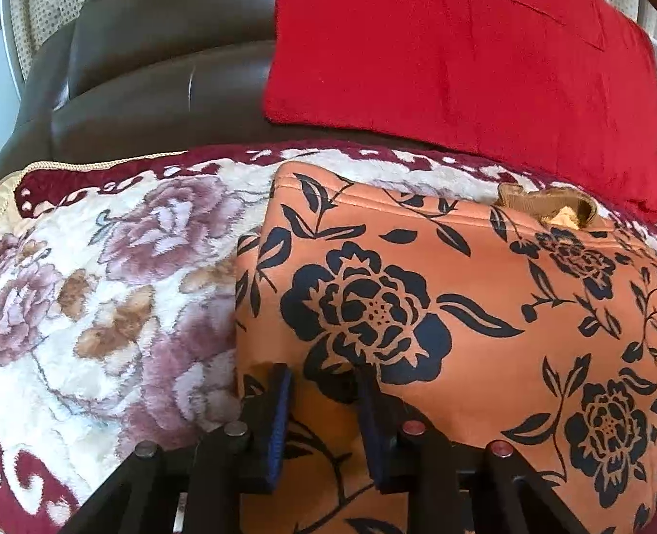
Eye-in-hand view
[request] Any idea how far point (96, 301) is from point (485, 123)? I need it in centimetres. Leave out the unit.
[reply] 44
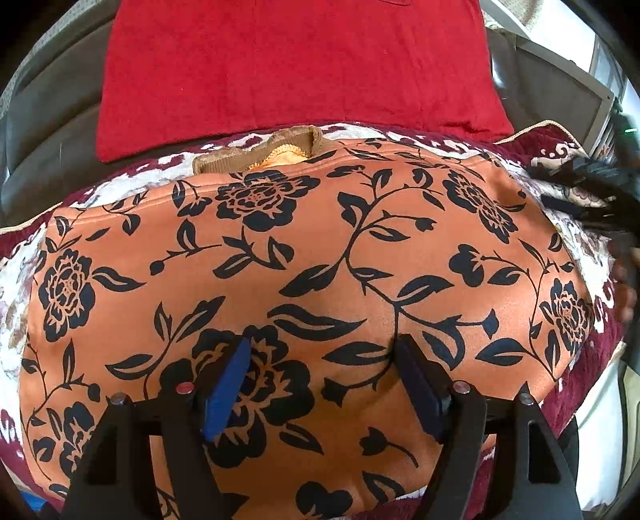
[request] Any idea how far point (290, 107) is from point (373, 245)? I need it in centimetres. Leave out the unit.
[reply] 33
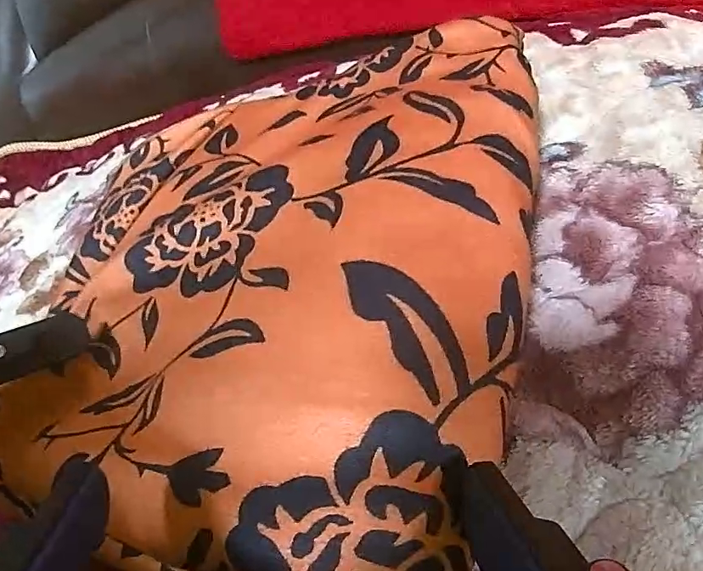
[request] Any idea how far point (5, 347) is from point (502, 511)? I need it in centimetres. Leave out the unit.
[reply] 15
